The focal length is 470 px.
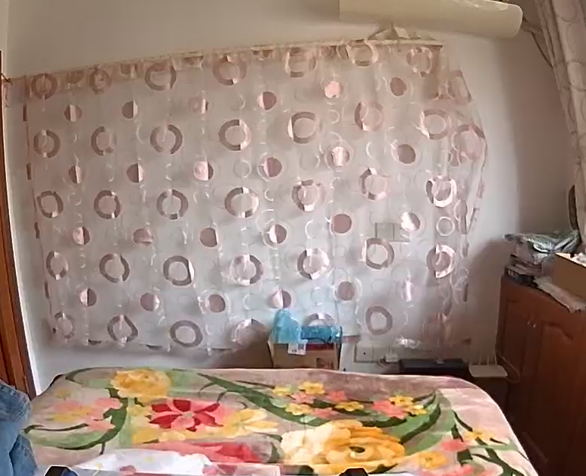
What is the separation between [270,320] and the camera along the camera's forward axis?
211.0 cm

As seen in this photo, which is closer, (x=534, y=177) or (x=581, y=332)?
(x=581, y=332)

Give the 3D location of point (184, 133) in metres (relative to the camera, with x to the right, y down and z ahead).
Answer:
(-0.461, -0.483, 2.042)

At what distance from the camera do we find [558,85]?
6.079ft

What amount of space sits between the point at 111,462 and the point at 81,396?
1.683ft

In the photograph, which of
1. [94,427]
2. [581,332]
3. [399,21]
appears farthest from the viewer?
[399,21]

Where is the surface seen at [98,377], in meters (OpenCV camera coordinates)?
(-0.617, 0.433, 1.356)

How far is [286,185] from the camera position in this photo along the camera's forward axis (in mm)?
2076

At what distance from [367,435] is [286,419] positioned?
226 mm

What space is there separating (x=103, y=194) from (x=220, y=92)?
70.2 centimetres

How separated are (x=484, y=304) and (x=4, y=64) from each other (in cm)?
264.6

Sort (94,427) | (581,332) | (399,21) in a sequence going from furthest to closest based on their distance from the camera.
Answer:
(399,21) > (581,332) > (94,427)

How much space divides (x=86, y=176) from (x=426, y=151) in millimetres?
1538

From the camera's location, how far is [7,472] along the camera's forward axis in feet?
1.230

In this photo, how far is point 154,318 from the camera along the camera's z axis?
6.819 feet

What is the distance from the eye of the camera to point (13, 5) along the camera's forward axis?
2.009 meters

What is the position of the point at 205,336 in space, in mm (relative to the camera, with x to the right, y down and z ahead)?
(-398, 448, 2093)

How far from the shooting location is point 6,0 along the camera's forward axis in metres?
2.021

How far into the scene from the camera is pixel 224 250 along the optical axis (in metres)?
2.082

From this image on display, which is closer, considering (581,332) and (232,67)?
(581,332)

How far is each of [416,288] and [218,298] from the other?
2.961 ft

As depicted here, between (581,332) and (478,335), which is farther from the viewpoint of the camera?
(478,335)

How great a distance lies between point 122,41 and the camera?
2031 mm
